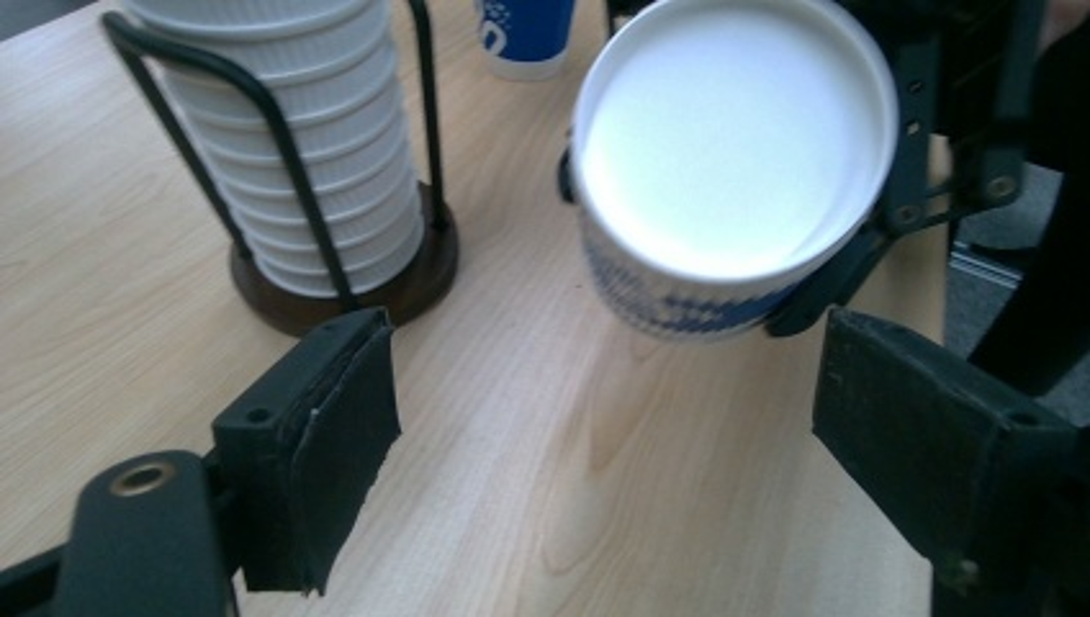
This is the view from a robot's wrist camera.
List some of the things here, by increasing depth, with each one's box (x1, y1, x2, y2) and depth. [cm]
1. stack of white cups: [126, 0, 424, 298], 17.1 cm
2. black wire cup holder: [103, 0, 460, 337], 26.2 cm

